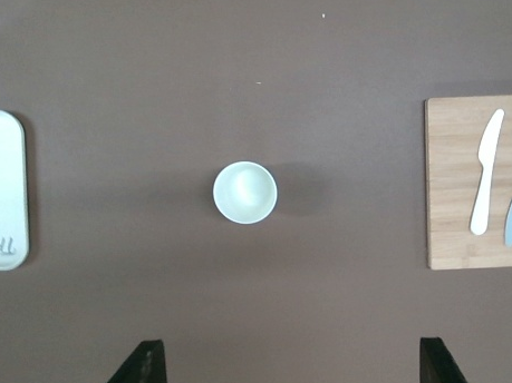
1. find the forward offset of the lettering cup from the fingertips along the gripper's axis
440mm
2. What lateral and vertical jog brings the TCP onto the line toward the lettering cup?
90mm left, then 11mm up
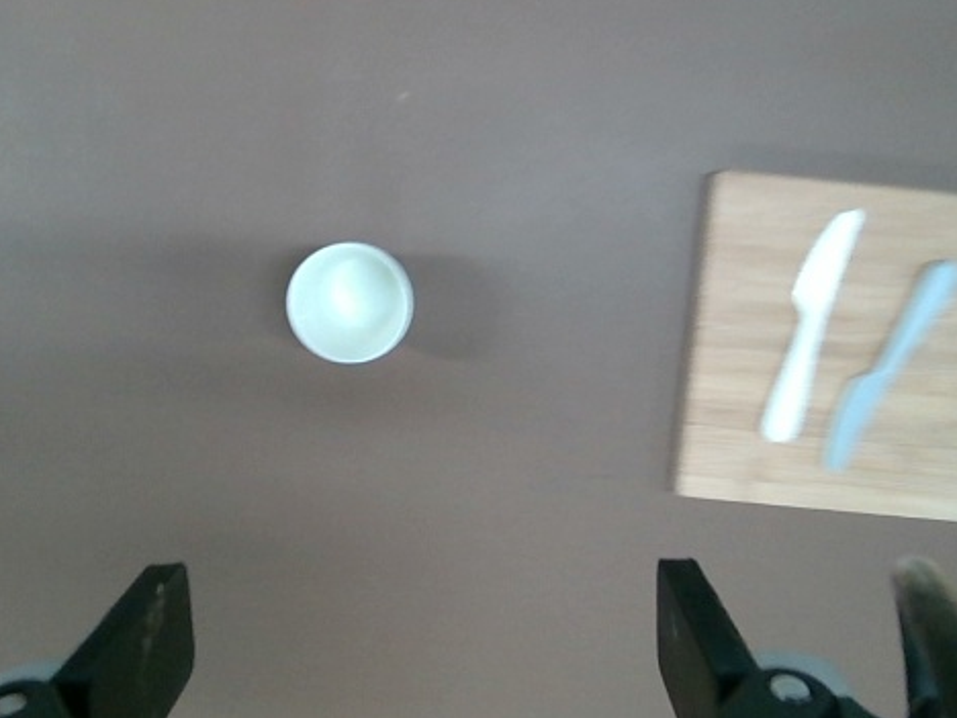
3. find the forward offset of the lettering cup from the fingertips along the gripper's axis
415mm
